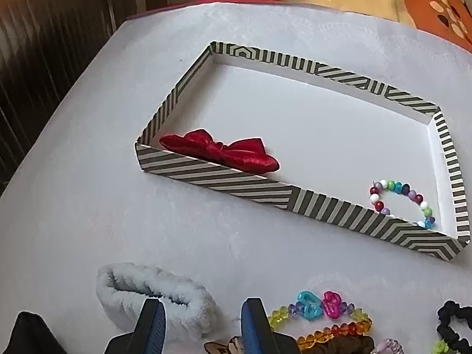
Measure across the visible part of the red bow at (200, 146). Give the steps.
Actual span: about 10.6 cm
Edges: (159, 140), (275, 159)
Span in the image = sqrt((275 - 159)^2 + (159 - 140)^2) = 118 px
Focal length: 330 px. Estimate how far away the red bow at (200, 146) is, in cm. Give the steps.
Depth = focal length * actual span / span in the image = 330 * 10.6 / 118 = 29.6 cm
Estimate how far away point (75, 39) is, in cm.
52.1
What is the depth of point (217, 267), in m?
0.27
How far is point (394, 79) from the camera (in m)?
0.40
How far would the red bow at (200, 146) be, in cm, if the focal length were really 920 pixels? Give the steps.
Depth = focal length * actual span / span in the image = 920 * 10.6 / 118 = 82.6 cm
